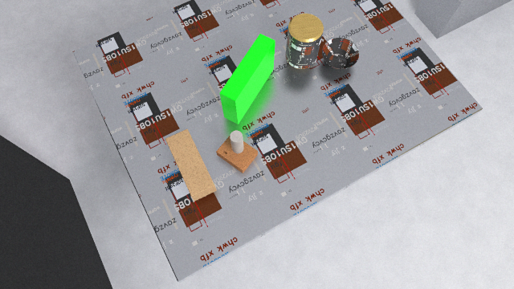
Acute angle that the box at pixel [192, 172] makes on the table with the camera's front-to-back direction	26 deg
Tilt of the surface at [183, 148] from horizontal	0 deg
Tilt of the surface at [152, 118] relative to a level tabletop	0 deg
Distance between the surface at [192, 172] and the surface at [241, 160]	103 mm
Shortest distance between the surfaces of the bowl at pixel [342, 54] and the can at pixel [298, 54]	7 mm
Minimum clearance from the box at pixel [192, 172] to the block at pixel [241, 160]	33 mm
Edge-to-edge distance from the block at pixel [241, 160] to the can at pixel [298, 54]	220 mm
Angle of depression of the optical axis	68 deg
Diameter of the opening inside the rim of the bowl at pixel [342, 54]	81 mm
